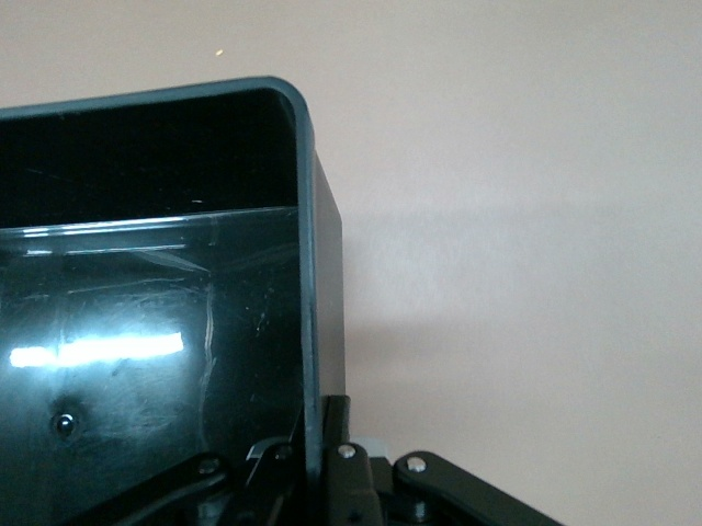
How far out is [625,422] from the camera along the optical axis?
0.33m

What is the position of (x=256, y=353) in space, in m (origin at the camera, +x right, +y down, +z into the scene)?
(-0.055, 0.050, 0.241)

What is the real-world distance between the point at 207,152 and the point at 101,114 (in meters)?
0.04

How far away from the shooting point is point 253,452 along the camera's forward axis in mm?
216

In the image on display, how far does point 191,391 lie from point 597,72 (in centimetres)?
39.2

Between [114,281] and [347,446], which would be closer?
[347,446]

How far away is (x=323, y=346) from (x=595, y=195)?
0.31m

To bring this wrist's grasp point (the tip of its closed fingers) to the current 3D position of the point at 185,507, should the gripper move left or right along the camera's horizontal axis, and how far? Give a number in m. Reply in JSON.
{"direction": "left", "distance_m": 0.028}

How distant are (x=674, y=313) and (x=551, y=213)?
0.12 metres

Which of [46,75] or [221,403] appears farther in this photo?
[46,75]

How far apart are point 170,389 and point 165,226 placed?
0.314 ft

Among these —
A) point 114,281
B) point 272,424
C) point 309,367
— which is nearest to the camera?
point 309,367

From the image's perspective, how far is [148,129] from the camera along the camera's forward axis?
138mm

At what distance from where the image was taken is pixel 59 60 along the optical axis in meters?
0.37

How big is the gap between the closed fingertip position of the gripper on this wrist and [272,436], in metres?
0.07

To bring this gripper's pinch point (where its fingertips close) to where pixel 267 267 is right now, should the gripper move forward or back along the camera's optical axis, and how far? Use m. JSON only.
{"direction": "forward", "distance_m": 0.082}

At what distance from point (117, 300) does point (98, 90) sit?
9.01 inches

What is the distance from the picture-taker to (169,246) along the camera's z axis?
252mm

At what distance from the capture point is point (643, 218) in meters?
0.34

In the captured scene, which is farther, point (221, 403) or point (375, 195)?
point (375, 195)

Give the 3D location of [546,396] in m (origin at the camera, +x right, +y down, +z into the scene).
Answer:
(0.153, 0.104, 0.334)

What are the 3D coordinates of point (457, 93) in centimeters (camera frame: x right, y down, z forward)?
(8.7, -14.4, 35.5)

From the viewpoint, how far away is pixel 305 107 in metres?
0.12

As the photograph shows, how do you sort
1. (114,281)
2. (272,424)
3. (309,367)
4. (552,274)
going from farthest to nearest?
1. (552,274)
2. (114,281)
3. (272,424)
4. (309,367)

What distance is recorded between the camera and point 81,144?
0.15 m

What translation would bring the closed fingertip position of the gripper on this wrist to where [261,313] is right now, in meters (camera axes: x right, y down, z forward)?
(-0.042, -0.031, 0.080)

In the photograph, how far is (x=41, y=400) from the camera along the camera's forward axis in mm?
248
